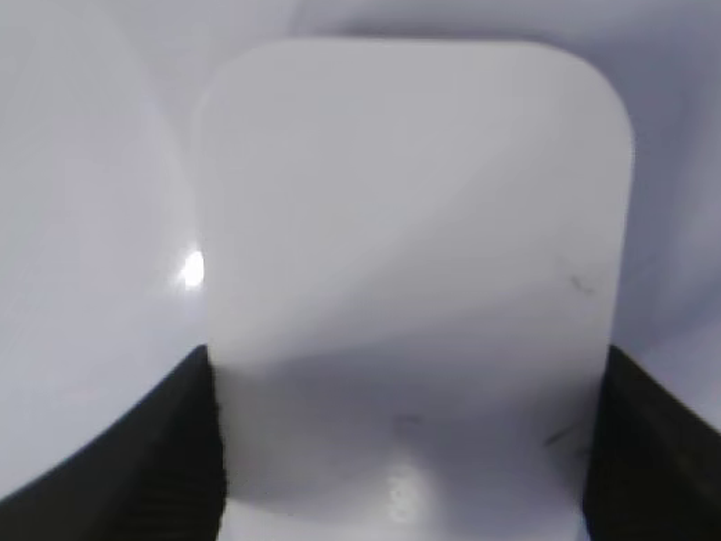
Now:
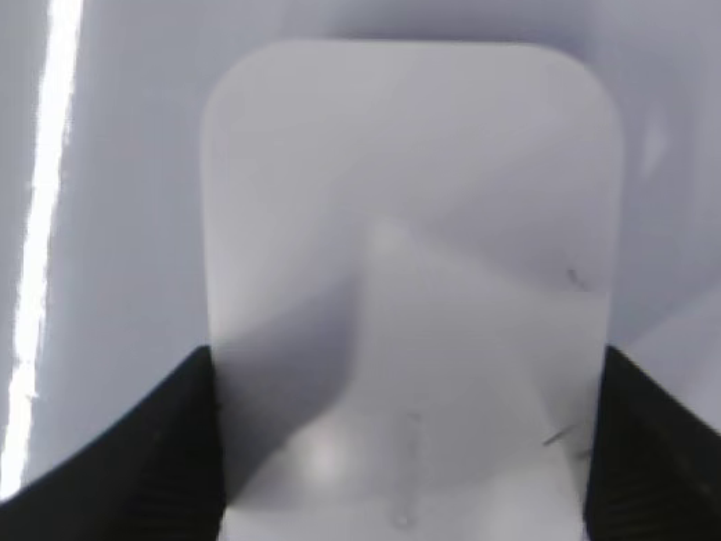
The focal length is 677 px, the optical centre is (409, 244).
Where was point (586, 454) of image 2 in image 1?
moved
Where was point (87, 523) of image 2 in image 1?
on the gripper
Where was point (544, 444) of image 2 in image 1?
moved
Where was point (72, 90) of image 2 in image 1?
out of view
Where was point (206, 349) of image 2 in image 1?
on the gripper
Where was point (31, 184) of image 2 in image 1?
out of view
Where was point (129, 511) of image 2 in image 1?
on the gripper
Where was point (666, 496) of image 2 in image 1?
on the gripper
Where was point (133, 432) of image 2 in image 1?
on the gripper
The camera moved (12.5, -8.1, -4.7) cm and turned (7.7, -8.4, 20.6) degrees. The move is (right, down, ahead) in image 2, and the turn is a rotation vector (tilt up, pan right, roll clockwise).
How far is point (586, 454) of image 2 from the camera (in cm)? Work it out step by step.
In image 1: it moved, so can't triangulate
Depth ≈ 10.9 cm
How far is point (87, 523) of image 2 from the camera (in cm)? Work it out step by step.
In image 1: it moves with the camera, so can't triangulate
Depth ≈ 7.0 cm
